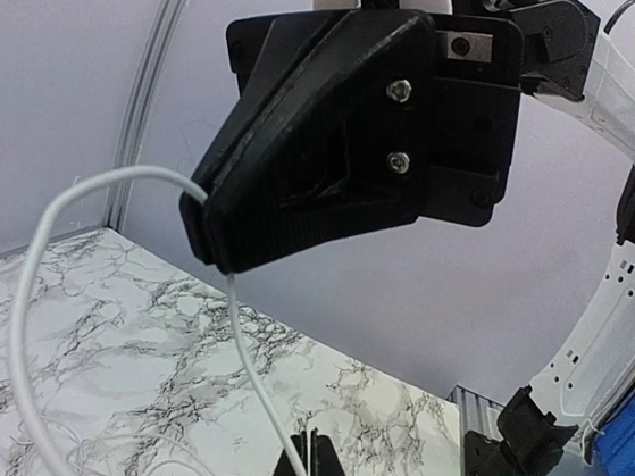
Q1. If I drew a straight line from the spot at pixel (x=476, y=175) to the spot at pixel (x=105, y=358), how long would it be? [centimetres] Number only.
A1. 42.2

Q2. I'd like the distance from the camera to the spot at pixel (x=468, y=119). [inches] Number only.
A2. 4.5

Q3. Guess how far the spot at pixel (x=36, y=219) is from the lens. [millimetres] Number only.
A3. 519

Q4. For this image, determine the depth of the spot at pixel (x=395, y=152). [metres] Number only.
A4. 0.107

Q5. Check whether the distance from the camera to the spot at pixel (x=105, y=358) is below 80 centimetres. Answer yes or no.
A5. Yes

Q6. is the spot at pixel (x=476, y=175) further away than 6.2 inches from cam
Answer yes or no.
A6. No

